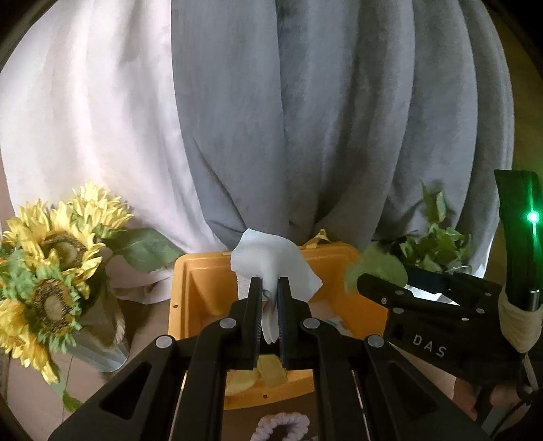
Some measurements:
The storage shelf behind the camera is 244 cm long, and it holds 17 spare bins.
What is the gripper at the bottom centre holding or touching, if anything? It is holding a thin white cloth.
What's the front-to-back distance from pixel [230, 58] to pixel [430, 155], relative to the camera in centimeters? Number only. 9.8
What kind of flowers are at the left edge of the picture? Sunflowers
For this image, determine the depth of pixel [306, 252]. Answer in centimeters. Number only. 32.9
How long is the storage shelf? 244 cm
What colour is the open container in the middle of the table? Orange
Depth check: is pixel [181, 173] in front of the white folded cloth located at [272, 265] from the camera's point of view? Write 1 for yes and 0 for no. 0
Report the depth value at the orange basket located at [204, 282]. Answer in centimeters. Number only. 30.0
